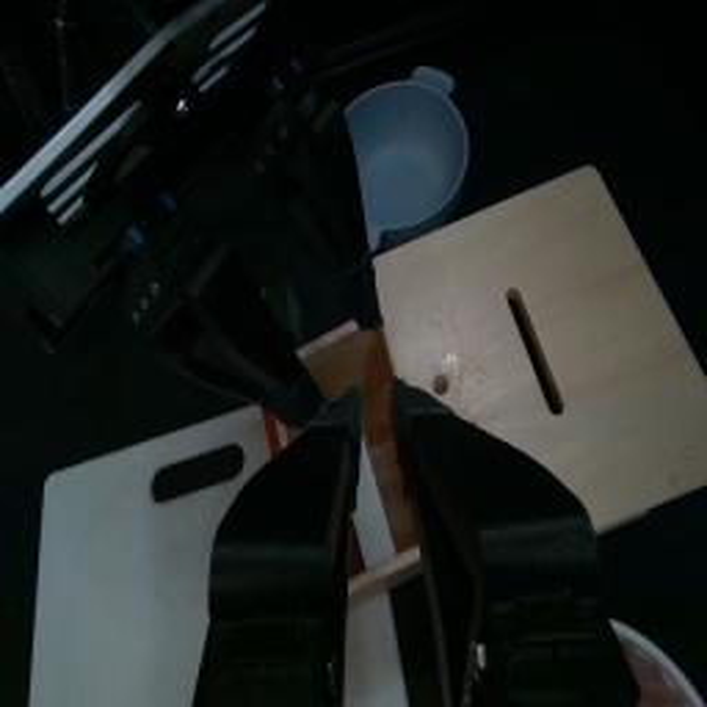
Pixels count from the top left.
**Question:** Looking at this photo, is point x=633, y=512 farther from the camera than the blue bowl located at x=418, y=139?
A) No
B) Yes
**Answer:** A

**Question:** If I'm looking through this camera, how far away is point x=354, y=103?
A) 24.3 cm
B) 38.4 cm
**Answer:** B

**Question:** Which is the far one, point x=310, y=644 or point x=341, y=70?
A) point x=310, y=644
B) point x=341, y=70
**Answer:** B

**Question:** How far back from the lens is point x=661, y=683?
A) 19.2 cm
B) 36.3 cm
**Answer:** A

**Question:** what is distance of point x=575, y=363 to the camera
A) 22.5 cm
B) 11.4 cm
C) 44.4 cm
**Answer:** A

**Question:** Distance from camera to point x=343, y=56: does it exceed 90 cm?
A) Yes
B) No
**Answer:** B

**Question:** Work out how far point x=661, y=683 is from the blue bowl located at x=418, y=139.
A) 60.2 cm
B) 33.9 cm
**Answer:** B

